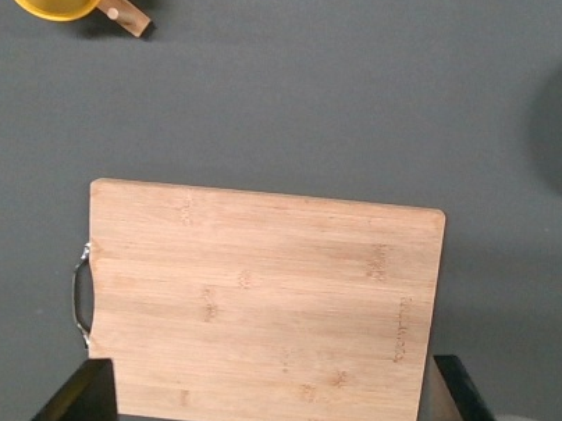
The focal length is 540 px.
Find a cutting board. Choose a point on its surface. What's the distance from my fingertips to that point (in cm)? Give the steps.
Where the fingertips would meet: pixel (274, 391), depth ~ 16.4 cm
Cutting board: pixel (253, 310), depth ~ 51.8 cm
Ahead = object depth - fingertip depth = 51.8 - 16.4 = 35.4 cm
Right of the fingertips ~ -4.2 cm
Down from the fingertips ~ 5.5 cm
Distance = sqrt(ahead**2 + right**2 + down**2) = sqrt(35.4**2 + (-4.2)**2 + 5.5**2) = 36.1 cm
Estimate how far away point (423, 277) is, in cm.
50.6
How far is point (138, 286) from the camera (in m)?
0.518
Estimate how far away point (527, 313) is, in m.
0.523
